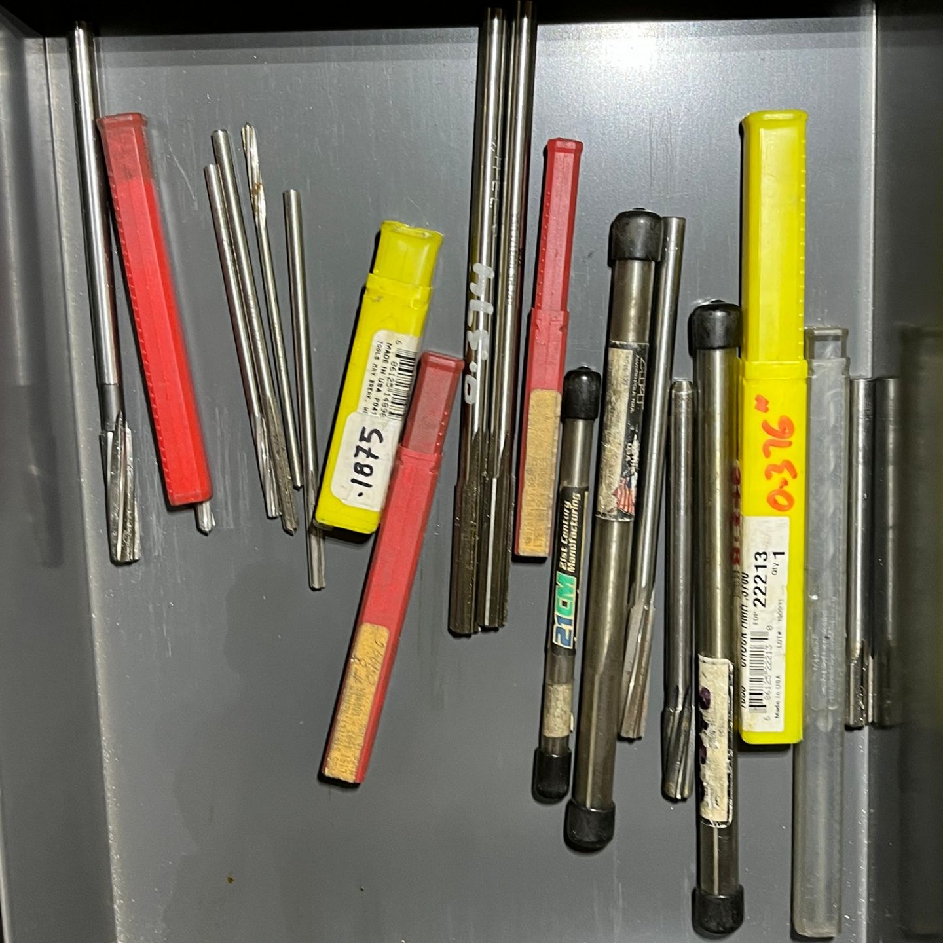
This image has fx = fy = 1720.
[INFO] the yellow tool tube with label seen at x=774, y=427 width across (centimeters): 1.8
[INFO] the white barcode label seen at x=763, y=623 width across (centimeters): 1.3
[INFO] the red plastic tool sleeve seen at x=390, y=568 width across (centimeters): 1.4
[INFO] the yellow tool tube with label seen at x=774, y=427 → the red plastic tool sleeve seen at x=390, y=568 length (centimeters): 12.7
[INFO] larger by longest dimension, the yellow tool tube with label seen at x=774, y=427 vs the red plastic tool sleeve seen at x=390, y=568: yellow tool tube with label
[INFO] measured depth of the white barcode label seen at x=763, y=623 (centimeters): 52.4
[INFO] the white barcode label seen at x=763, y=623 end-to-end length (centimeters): 6.5
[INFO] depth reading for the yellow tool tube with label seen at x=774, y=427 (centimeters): 51.3
